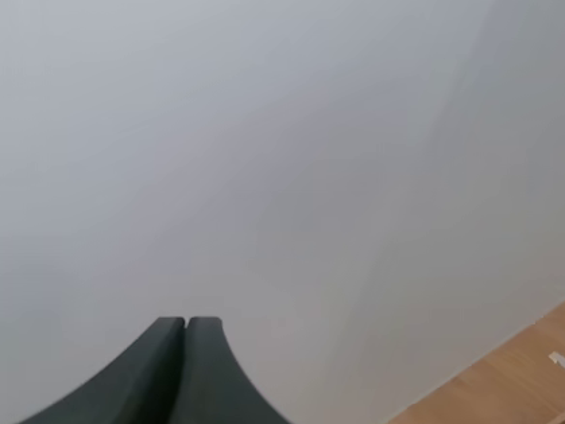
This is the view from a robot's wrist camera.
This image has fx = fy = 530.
Tell me: the surface at (4,246) or the surface at (487,193), which is nearer the camera?
Answer:
the surface at (4,246)
Estimate depth: the surface at (383,81). (Unit: cm)
Answer:
~58 cm
How far into the scene is the surface at (523,299), counting from the camera (cm)?
Answer:
~73 cm
What's the camera's distance to the surface at (113,8) (cm)?
Answer:
~48 cm
